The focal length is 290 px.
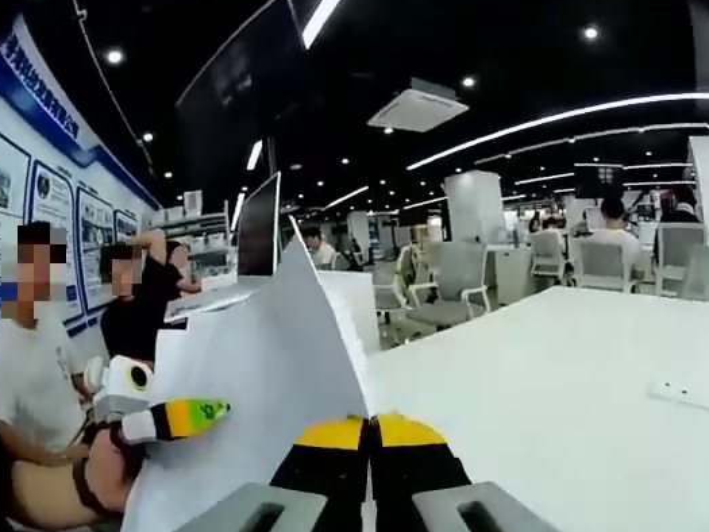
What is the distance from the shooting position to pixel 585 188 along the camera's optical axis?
1954 millimetres

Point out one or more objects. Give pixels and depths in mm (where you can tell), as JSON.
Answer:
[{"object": "white desk", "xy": [571, 408], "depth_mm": 226}, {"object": "papers", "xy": [255, 420]}]

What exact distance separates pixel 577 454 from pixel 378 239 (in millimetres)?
5406

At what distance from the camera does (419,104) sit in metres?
2.753

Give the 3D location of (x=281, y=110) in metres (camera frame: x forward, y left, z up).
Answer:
(0.555, 0.166, 0.352)

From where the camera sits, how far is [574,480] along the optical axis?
13.0 cm

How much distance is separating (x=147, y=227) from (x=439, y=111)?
456.7 cm

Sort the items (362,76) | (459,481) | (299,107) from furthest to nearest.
(362,76) → (299,107) → (459,481)

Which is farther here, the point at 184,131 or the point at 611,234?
the point at 611,234

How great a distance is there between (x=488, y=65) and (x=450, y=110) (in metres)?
0.756

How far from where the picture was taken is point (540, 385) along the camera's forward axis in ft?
0.971

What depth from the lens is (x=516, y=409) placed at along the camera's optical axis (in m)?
0.263

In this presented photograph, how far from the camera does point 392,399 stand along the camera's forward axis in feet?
1.150

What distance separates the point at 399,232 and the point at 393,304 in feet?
10.278

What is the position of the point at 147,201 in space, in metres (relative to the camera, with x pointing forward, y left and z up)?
(3.770, 3.480, 1.150)

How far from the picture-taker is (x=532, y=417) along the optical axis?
0.238 meters

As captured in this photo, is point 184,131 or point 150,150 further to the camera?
point 150,150

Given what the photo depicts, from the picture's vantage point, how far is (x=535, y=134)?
13.018 ft
